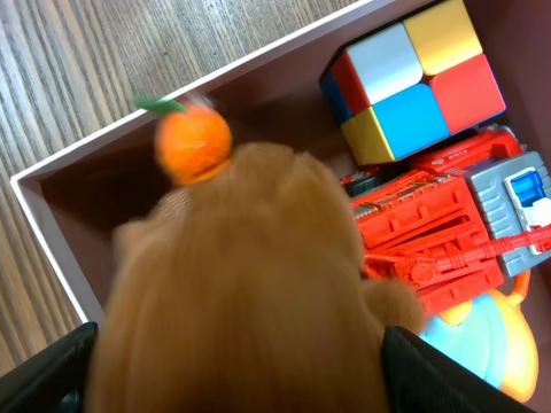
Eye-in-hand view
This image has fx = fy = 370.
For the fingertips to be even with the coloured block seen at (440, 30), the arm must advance 93 millimetres.
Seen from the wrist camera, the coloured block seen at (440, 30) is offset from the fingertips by 78 millimetres to the right.
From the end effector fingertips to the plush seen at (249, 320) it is 15 millimetres.
